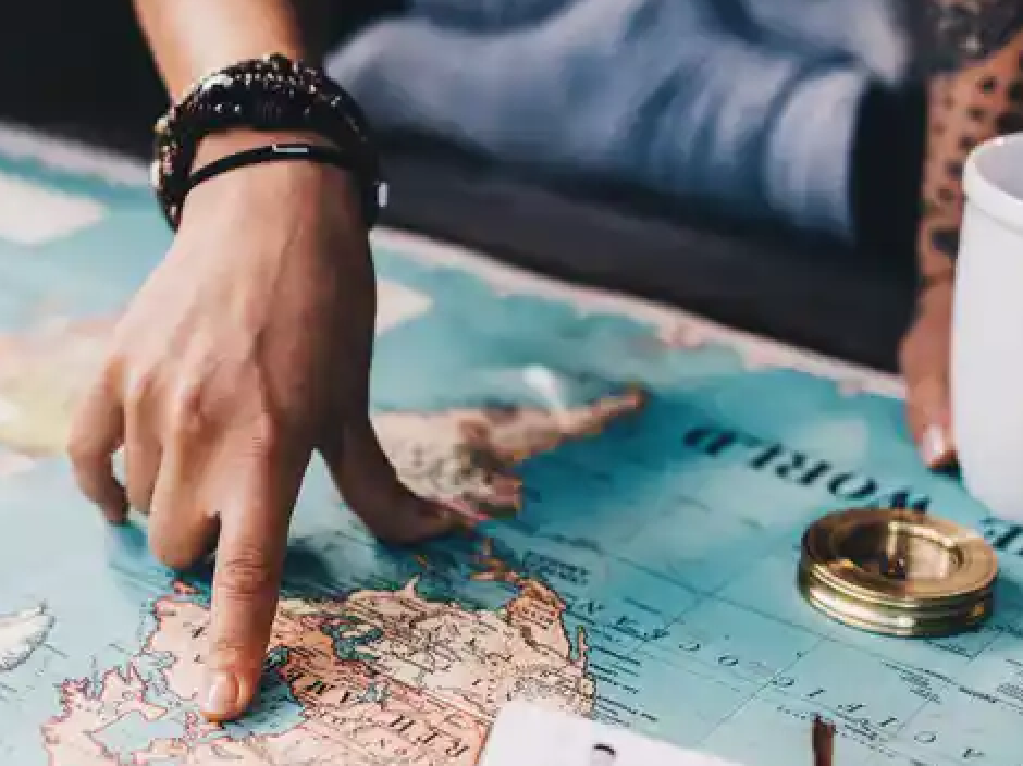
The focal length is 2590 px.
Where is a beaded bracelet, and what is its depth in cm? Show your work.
Pixel: (262, 112)
Edge pixels: (155, 131), (366, 120)
Size in pixels = √((366 − 155)² + (131 − 120)²) = 211 px
Real size ≈ 6.8 cm
Distance = focal length × real size ÷ size in pixels = 2590 × 6.8 ÷ 211 = 83.5 cm
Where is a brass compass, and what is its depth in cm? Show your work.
Pixel: (897, 573)
Edge pixels: (802, 558), (995, 586)
Size in pixels = √((995 − 802)² + (586 − 558)²) = 195 px
Real size ≈ 5.7 cm
Distance = focal length × real size ÷ size in pixels = 2590 × 5.7 ÷ 195 = 75.7 cm
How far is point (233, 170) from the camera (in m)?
0.81
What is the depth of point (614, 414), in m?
0.86
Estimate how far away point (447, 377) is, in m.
0.88
